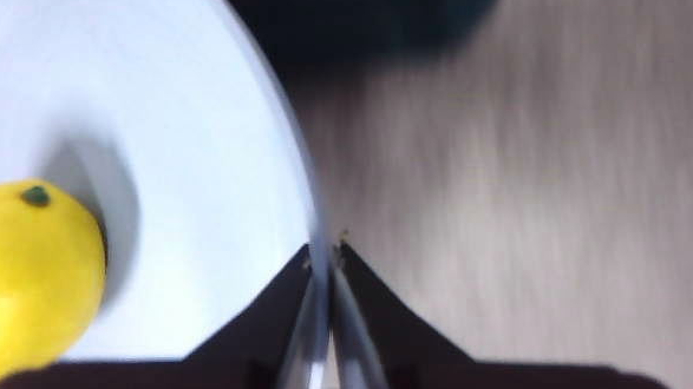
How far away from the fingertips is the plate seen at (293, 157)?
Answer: It measures 3.3 centimetres.
